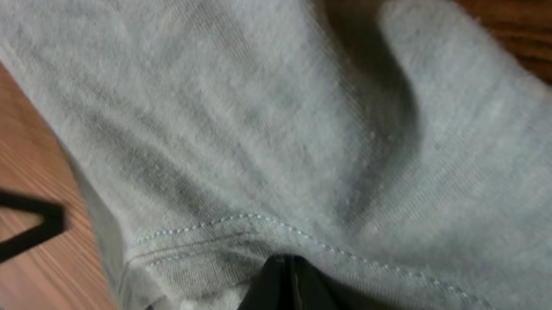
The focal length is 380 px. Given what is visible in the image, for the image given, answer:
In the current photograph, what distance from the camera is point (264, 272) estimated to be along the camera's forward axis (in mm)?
81

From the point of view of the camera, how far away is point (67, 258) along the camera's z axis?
0.29 m

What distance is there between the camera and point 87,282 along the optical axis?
0.28 metres

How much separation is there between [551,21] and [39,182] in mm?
318

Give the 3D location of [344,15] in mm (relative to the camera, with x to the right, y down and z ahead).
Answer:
(15, -31, 81)

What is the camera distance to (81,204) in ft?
0.80

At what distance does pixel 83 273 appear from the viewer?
0.28m

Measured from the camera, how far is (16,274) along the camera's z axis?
416mm

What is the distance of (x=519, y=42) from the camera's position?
0.246ft

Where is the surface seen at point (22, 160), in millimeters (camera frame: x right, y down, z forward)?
(-196, 4, 295)

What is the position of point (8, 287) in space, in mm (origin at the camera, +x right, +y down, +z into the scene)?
(-315, 156, 458)

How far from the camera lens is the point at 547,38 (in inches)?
2.83

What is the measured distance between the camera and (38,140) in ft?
0.86
